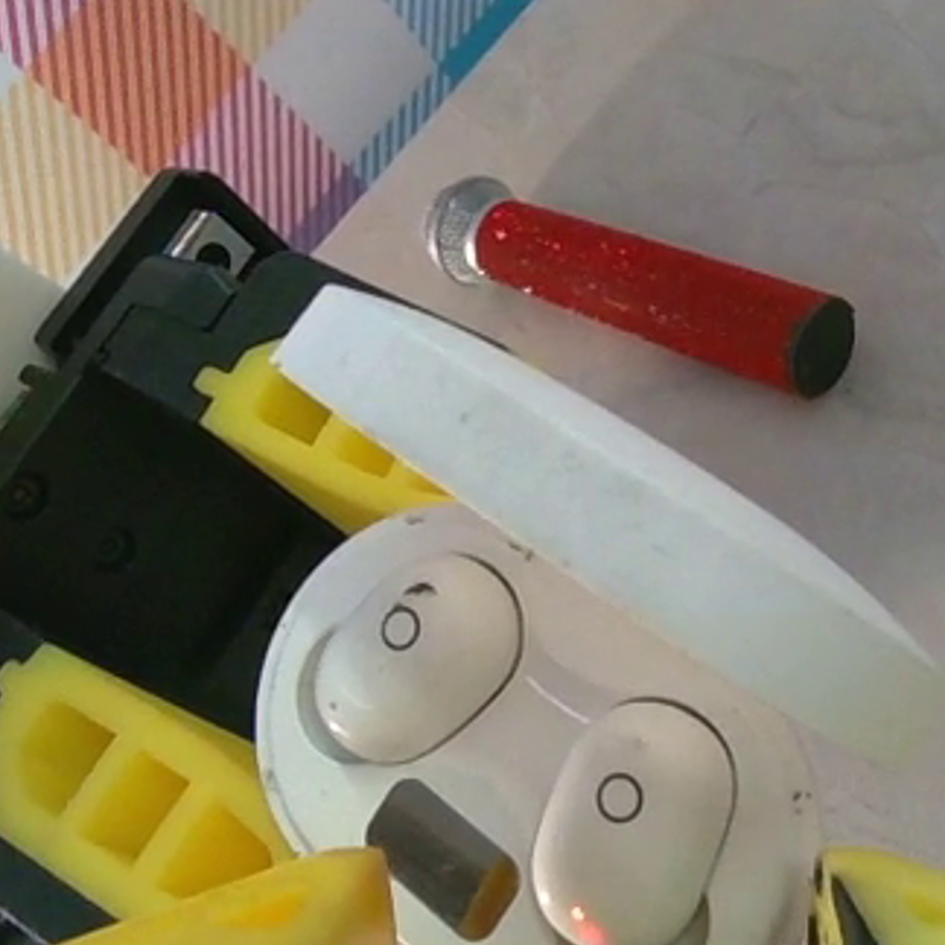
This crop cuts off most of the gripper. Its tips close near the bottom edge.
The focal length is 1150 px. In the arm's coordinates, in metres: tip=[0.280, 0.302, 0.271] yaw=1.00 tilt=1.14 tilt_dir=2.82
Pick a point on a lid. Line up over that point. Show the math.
Lid: pixel (596, 503)
Spot straight below the gripper: (599, 908)
Error right in the picture ≈ 0.016 m
Error up in the picture ≈ 0.017 m
Picture right, in the arm's axes = (cos(yaw), sin(yaw)) = (cos(1.00), sin(1.00)) = (0.540, 0.841)
Picture up, in the arm's axes = (-sin(yaw), cos(yaw)) = (-0.841, 0.540)
Move = error right × picture right + error up × picture up = 0.016 × (0.540, 0.841) + 0.017 × (-0.841, 0.540) = (-0.006, 0.023) m
New position = tip + move = (0.280, 0.302) + (-0.006, 0.023) = (0.274, 0.325) m
Distance to move = √((-0.006)² + 0.023²) = 0.024 m
Lined up before moving (within 0.02 m)? 0.024 ≥ 0.02, so no
